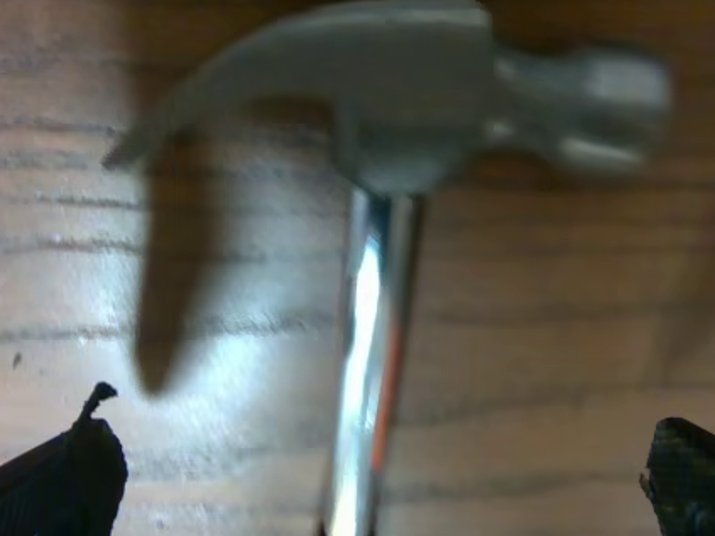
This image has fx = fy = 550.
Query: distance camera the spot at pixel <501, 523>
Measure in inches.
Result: 4.9 inches
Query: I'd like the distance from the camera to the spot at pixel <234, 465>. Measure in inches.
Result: 4.6 inches
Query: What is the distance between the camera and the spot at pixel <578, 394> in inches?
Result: 4.1 inches
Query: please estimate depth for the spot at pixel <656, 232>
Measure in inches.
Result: 3.4 inches
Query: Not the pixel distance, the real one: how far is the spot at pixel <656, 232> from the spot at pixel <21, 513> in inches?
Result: 3.9 inches
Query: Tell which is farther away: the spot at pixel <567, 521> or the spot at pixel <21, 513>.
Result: the spot at pixel <567, 521>
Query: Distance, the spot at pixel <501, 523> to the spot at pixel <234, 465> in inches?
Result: 2.4 inches
